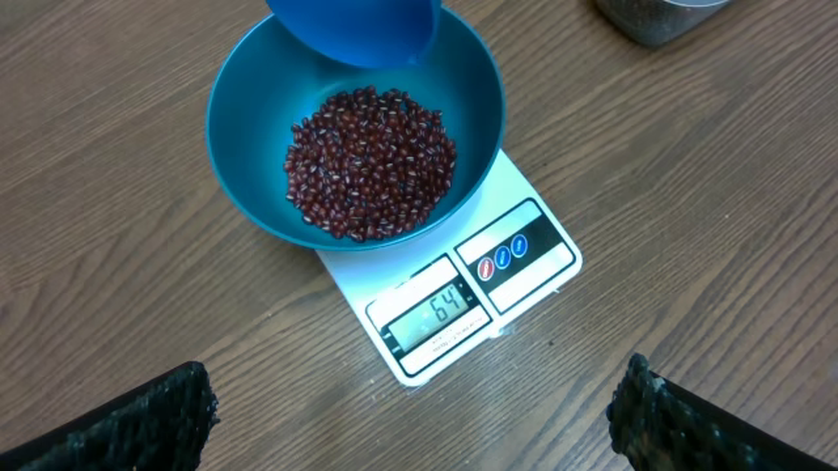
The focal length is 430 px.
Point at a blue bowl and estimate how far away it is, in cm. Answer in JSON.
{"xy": [278, 79], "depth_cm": 28.1}
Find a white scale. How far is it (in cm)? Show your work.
Pixel: (437, 288)
Opposite edges: (362, 323), (545, 205)
Size in the image = sqrt((545 - 362)**2 + (323 - 205)**2) = 218 px
Physical size ~ 15.2 cm
Distance = focal length * physical size / size in the image = 430 * 15.2 / 218 = 30.0 cm
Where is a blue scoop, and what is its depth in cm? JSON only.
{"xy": [362, 43], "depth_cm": 26.0}
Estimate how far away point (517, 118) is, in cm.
34.7
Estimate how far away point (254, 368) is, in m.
0.296
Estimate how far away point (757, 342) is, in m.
0.291
